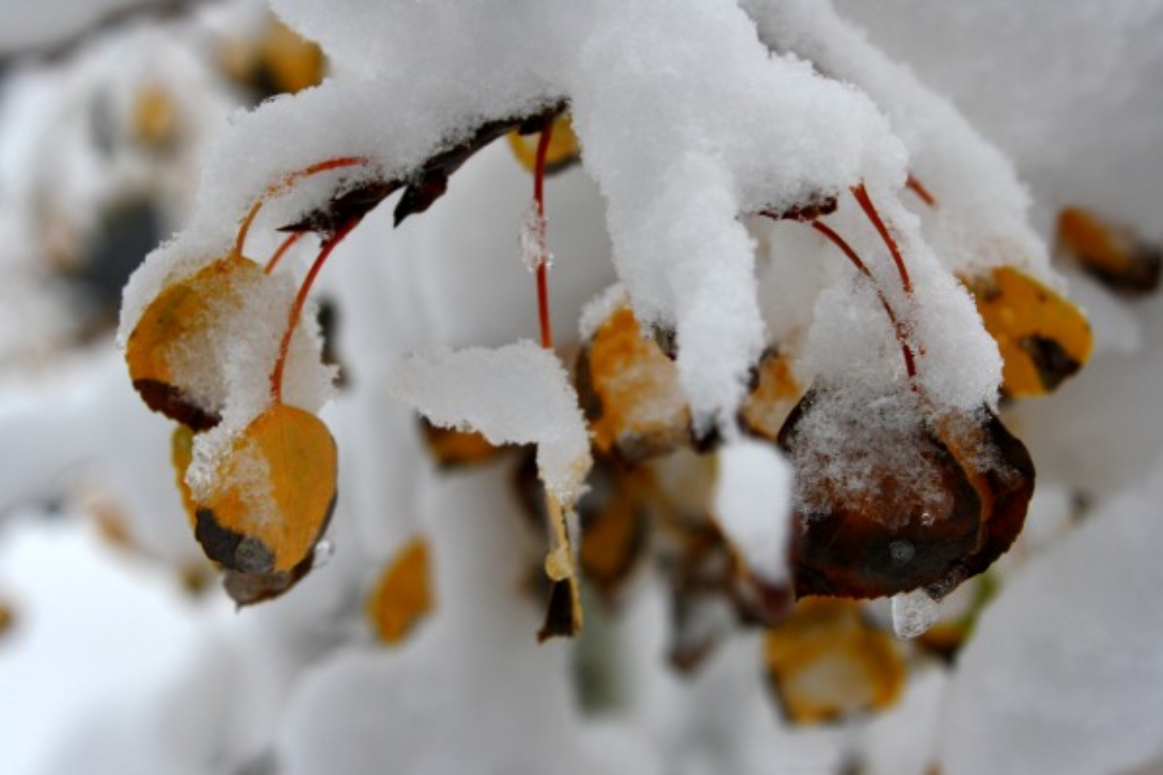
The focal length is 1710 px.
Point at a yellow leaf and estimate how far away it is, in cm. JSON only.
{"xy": [183, 336], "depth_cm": 32.5}
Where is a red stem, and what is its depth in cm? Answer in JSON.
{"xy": [543, 243], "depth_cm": 33.3}
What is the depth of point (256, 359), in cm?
32.8
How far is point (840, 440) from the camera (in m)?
0.303
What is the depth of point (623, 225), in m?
0.302
